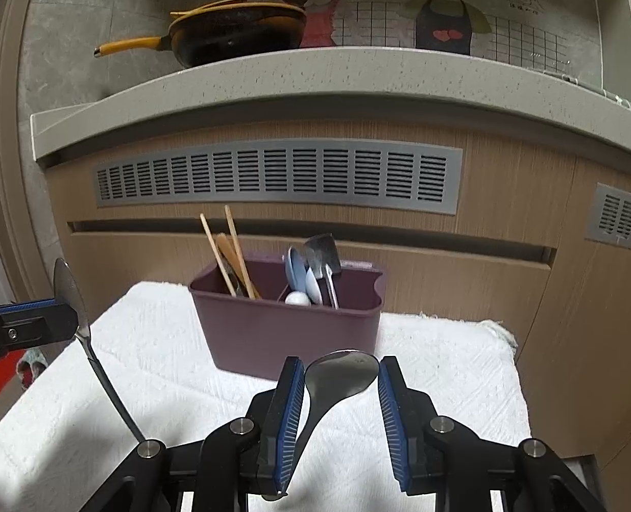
The range from the camera to the spot at [160, 302] is 45.7 cm.
In this image, the depth of the pale blue spoon near [297, 271] is roughly 30.7 cm.
The spot at [212, 419] and the spot at [310, 149] differ in depth, and the closer of them is the spot at [212, 419].
Measured from the camera, the closer of the spot at [231, 454] and the spot at [218, 81] is the spot at [231, 454].
Measured from the camera, the spot at [423, 490] is 6.0 cm away.
Between the pale blue spoon near [297, 271] and the grey metal utensil near [323, 253], the distance is 3.3 cm.
